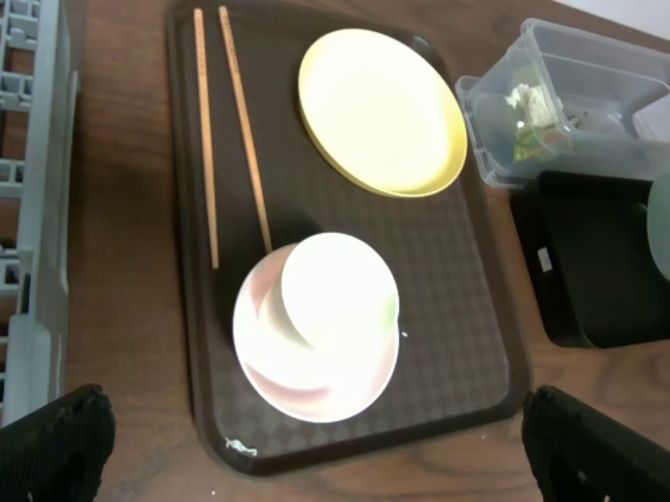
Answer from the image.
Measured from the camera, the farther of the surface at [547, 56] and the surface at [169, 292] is the surface at [547, 56].
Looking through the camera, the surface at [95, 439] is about 9.2 centimeters away.
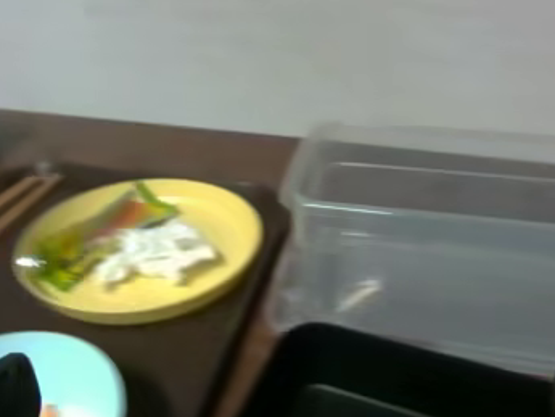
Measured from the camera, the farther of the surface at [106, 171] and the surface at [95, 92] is the surface at [95, 92].
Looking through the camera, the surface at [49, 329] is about 34.7 centimeters away.
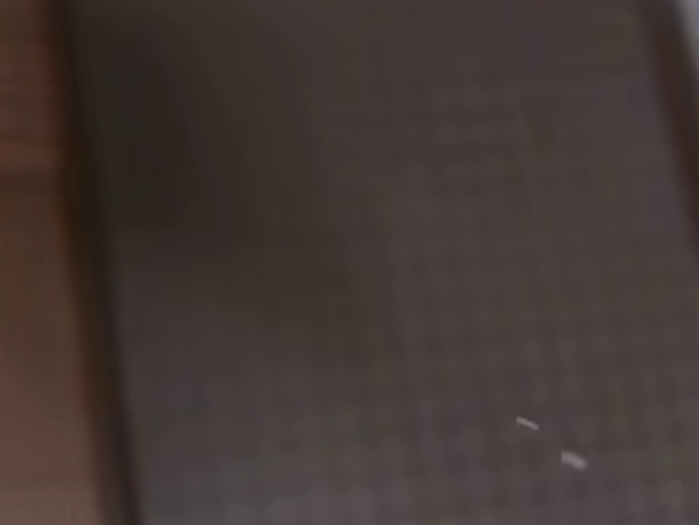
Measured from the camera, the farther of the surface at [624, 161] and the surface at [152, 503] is the surface at [624, 161].
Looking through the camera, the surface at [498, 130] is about 45.0 centimeters away.
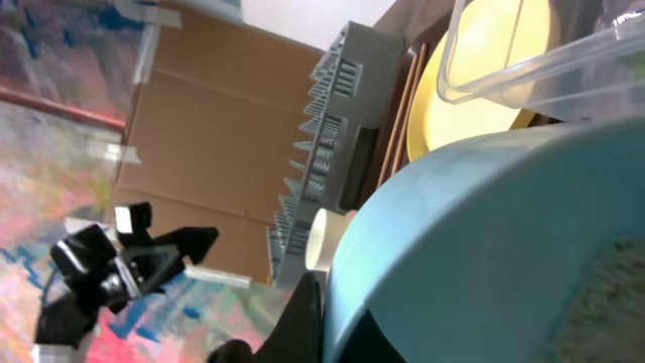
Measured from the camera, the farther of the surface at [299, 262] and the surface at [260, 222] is the surface at [260, 222].
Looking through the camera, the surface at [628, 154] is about 8.4 centimeters away.
